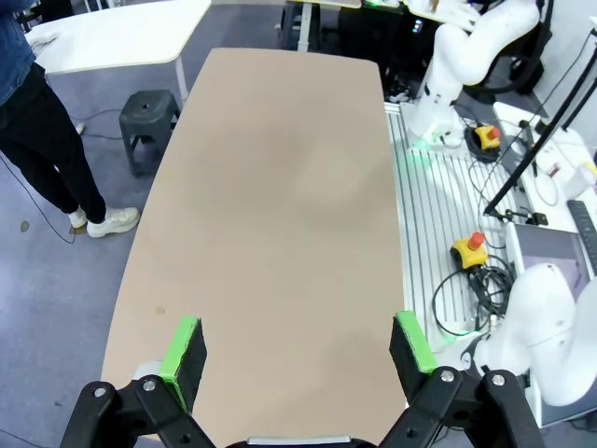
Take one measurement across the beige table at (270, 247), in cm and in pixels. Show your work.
True span ≈ 60.1 cm
Edge pixels: (131, 249), (399, 246)
Span in pixels = √((399 − 131)² + (249 − 246)²) = 268 px
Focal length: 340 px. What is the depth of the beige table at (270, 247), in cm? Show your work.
Depth = focal length × true span ÷ span in pixels = 340 × 60.1 ÷ 268 = 76.2 cm
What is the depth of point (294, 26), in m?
2.234
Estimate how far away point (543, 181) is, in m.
1.019
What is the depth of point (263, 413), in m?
0.553
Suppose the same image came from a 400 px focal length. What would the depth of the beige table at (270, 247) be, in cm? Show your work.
Depth = focal length × true span ÷ span in pixels = 400 × 60.1 ÷ 268 = 89.7 cm
